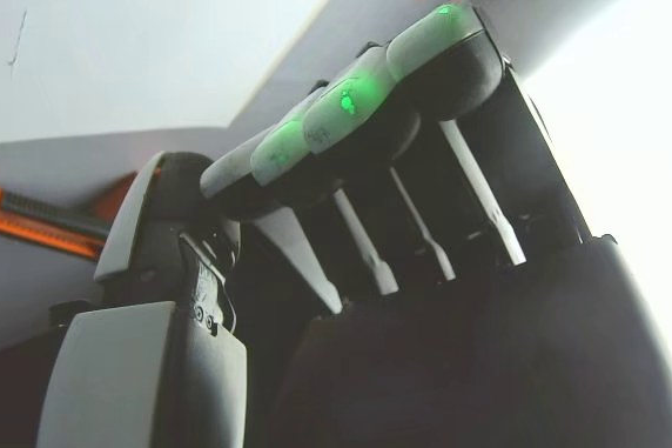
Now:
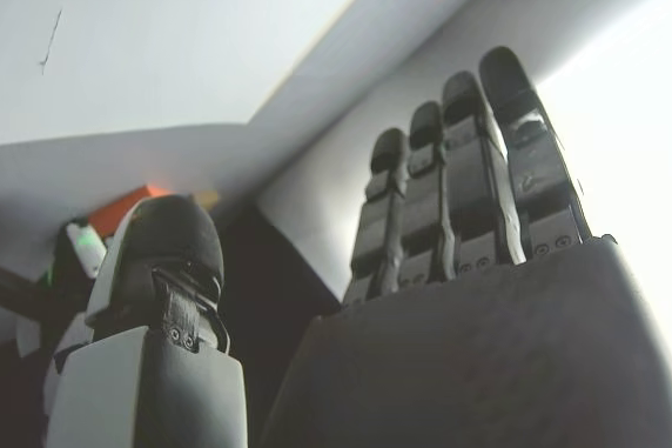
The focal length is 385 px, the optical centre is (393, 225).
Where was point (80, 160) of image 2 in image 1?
[58, 162]
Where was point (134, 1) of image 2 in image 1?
[99, 3]
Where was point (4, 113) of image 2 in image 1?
out of view
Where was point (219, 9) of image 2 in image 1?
[187, 12]
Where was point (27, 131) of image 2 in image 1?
[0, 131]
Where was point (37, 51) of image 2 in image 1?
[4, 51]
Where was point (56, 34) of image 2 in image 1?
[23, 35]
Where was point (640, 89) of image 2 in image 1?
[616, 90]
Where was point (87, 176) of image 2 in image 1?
[66, 180]
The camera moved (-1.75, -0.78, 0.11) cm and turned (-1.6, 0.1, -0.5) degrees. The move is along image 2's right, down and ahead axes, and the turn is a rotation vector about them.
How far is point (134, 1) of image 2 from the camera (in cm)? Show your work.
Match in image 1: (99, 3)
Lens distortion: small
With the camera's turn undone = (99, 3) rotated by (1.6, -0.1, 0.5) degrees = (95, -15)
Shift in x = 95 - 134 = -39 px
Pixels from centre = 95 - 393 = -298 px
Depth = (focal length × move right - pixels from centre × move ahead) / shift = (385 × (-1.75) - (-298) × 0.11) / (-39) = (-673.75 - (-32.78)) / (-39) = -640.97 / (-39) = 16.4 cm
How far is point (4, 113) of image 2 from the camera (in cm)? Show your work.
Match in image 1: out of view, so can't triangulate
Depth ≈ 17.1 cm
